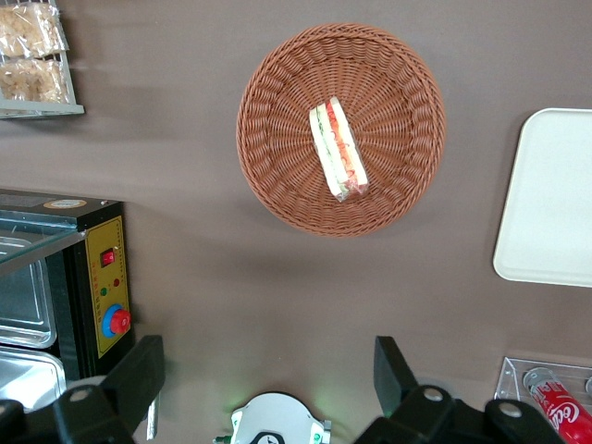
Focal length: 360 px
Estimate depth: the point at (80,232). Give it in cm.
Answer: It's 52.6 centimeters away.
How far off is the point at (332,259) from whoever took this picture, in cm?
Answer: Close to 61.5 centimeters.
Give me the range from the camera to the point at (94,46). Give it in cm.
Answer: Estimated at 56.5 centimeters.
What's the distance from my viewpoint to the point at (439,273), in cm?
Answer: 59.8 centimeters from the camera.
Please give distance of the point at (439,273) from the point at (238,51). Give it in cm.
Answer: Best guess: 47.8 centimeters.
